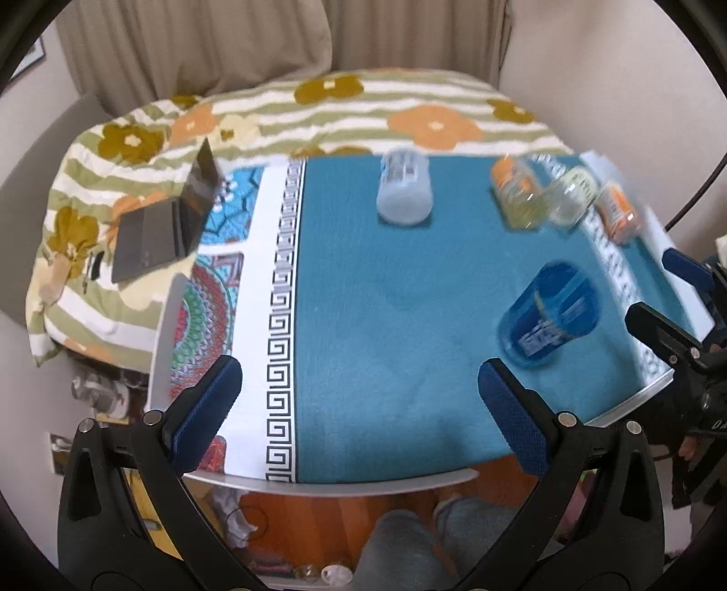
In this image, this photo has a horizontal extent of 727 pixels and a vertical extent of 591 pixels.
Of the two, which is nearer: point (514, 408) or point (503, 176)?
point (514, 408)

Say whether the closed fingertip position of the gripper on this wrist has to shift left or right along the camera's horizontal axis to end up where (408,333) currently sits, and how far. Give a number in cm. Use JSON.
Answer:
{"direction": "right", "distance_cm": 4.2}

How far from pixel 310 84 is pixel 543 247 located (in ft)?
3.415

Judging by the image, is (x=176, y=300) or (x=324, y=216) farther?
(x=324, y=216)

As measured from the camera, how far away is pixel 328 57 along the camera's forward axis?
0.909m

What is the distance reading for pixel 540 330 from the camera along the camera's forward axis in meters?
0.180

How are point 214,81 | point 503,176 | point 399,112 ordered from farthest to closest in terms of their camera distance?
point 214,81 → point 399,112 → point 503,176

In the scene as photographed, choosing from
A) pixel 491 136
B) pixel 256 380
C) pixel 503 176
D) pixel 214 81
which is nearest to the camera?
pixel 256 380

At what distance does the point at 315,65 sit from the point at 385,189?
111.7 cm

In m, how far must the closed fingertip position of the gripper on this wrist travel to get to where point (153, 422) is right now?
0.096

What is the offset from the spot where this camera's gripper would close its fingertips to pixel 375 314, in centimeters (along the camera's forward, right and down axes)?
(12.8, 1.3, -0.1)

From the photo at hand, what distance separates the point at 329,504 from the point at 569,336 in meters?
0.858

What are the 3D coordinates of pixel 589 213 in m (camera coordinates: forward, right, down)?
(0.325, 0.359, -0.102)

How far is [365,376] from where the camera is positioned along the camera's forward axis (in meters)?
0.230

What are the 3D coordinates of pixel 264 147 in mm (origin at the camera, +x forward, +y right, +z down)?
(737, -288, -388)

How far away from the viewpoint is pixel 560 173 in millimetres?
371

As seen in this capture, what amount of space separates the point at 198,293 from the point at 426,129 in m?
0.757

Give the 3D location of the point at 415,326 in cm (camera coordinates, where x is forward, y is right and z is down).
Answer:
(25.2, 4.9, 4.4)

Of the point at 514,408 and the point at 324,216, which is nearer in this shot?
the point at 514,408

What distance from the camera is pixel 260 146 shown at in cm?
74.6

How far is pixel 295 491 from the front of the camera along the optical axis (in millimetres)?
153

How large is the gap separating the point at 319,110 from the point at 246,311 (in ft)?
2.659

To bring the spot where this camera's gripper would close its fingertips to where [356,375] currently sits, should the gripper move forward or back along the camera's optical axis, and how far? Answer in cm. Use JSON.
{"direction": "forward", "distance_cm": 10.0}

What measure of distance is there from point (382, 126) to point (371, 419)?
78.1 centimetres

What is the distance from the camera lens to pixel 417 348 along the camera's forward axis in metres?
0.240

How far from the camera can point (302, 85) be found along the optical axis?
90.3 cm

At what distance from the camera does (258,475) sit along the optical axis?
17.9 centimetres
